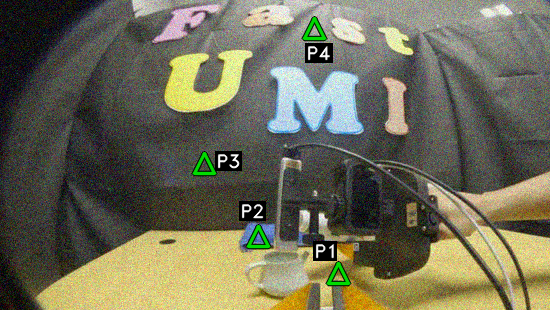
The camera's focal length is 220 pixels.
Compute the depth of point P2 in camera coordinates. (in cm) Estimated at 57.0 centimeters.
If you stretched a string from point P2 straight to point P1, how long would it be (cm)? I'd say 27.8 centimeters.
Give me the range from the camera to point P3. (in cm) The camera is 77.5 centimeters from point P3.
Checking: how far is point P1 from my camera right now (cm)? 35.0 centimeters or so.
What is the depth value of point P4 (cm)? Maybe 90.0 centimeters.
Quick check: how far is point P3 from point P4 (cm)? approx 86.4 centimeters
